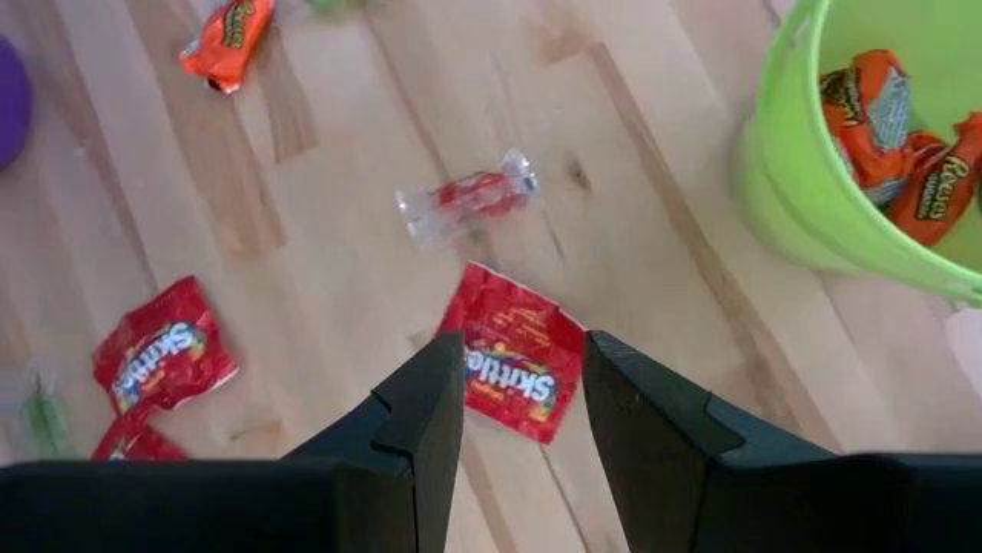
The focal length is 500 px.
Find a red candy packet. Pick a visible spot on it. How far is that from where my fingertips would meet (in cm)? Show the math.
Where the fingertips would meet: pixel (537, 360), depth ≈ 10.9 cm
Red candy packet: pixel (523, 337), depth ≈ 27.3 cm
Forward = object depth − fingertip depth = 27.3 − 10.9 = 16.4 cm
Right of the fingertips ≈ 0.8 cm
Down from the fingertips ≈ 1.5 cm
Straight-line distance = √(forward² + right² + down²) = √(16.4² + 0.8² + 1.5²) = 16.5 cm
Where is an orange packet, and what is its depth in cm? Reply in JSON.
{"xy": [217, 56], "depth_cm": 29.8}
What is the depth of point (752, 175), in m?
0.23
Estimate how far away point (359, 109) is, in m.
0.30
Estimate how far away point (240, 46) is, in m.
0.30
